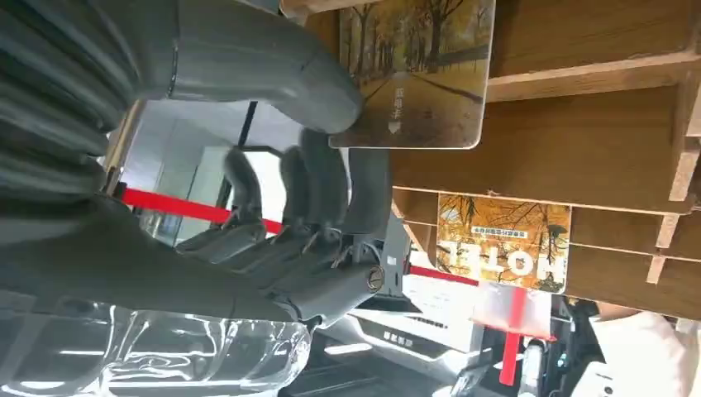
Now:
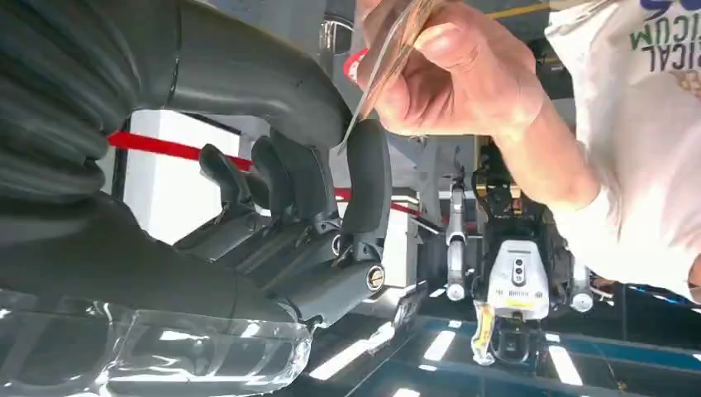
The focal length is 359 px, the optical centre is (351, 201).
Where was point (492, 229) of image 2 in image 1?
[579, 340]
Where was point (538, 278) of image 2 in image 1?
out of view
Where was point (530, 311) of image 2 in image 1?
out of view
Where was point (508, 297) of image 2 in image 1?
out of view
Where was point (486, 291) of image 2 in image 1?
out of view
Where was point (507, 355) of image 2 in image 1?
out of view
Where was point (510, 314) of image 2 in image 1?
out of view
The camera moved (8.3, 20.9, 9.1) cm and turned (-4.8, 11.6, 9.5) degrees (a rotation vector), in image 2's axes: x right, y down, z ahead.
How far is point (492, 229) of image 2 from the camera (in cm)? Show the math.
Same point in image 1: (579, 340)
Lens distortion: small
Corrected for the turn = (579, 340) rotated by (4.8, -11.6, -9.5) degrees = (498, 266)
Parallax in y = 266 - 229 = 37 px
Pixels from centre = 266 - 201 = 65 px
Depth = (focal length * move down - pixels from centre * move ahead) / parallax = (359 * 20.9 - 65 * 9.1) / 37 = (7503.1 - 591.5) / 37 = 6911.6 / 37 = 186.8 cm
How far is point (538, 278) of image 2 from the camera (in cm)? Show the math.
Same point in image 1: out of view, so can't triangulate
Depth by eye: about 161.8 cm
